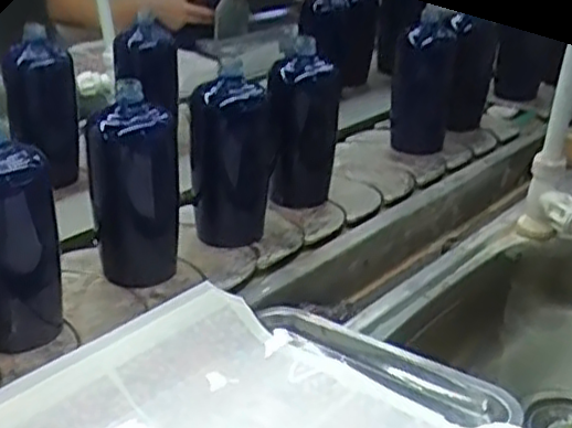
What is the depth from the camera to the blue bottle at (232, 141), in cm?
82.3
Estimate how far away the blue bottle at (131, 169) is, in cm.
73.3
